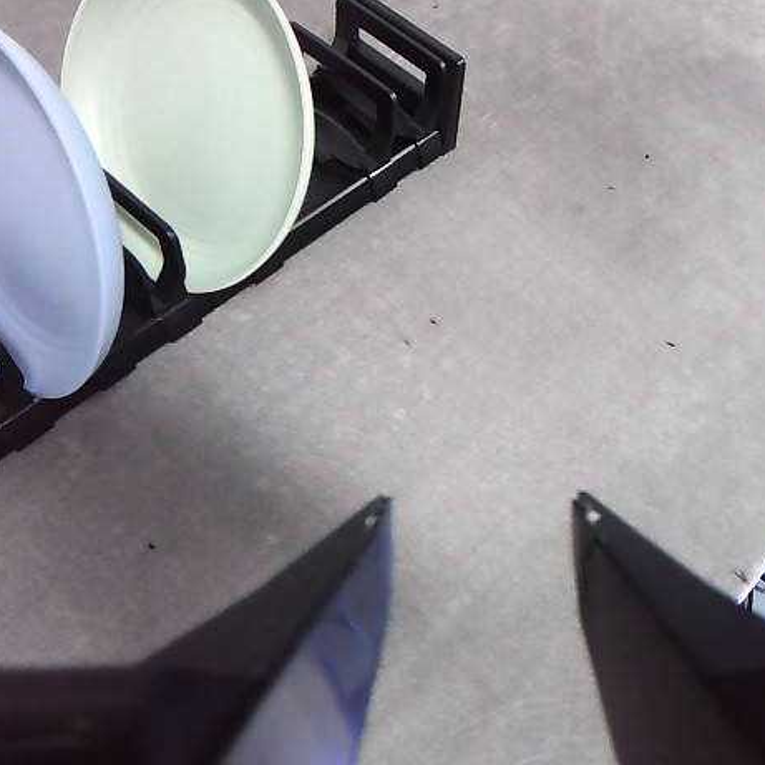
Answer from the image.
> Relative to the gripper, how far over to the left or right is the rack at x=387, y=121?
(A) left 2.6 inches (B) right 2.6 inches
A
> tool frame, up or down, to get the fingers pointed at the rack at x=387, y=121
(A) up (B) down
A
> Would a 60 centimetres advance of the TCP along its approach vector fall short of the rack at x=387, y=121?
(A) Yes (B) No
B
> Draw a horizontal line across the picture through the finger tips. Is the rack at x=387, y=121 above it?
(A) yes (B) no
A
